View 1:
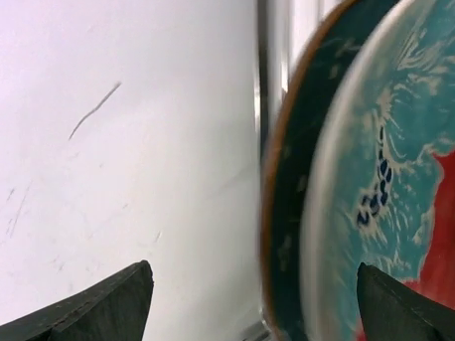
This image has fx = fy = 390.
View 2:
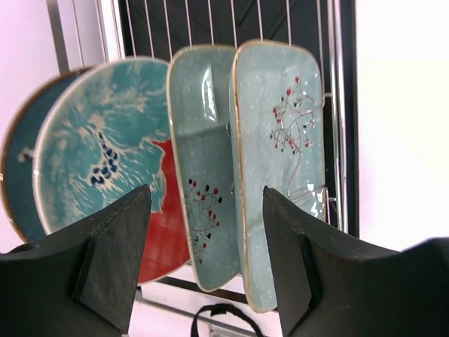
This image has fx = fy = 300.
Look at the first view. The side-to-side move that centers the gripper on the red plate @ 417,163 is 83 millimeters to the right.
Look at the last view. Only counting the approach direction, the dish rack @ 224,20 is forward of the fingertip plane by 276 millimeters.
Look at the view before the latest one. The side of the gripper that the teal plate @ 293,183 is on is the right.
